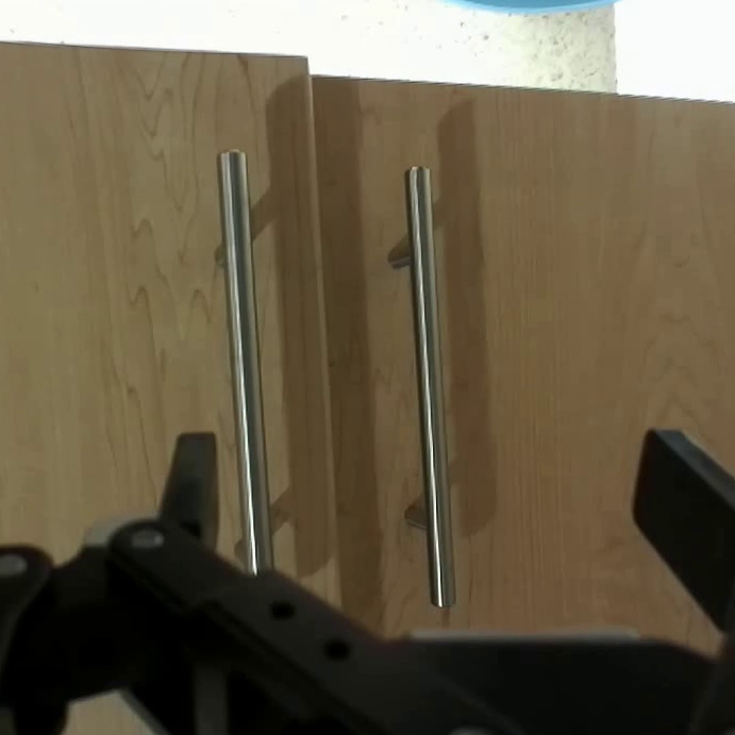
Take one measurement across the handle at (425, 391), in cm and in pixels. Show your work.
Actual span ~ 20.3 cm
Edge pixels: (408, 171), (442, 608)
Span in the image = sqrt((442 - 408)**2 + (608 - 171)**2) = 438 px
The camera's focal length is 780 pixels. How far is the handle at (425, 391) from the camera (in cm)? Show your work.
Depth = focal length * actual span / span in the image = 780 * 20.3 / 438 = 36.2 cm
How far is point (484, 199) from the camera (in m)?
0.404
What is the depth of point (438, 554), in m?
0.364
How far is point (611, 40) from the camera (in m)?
0.813
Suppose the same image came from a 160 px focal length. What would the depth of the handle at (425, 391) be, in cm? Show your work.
Depth = focal length * actual span / span in the image = 160 * 20.3 / 438 = 7.4 cm
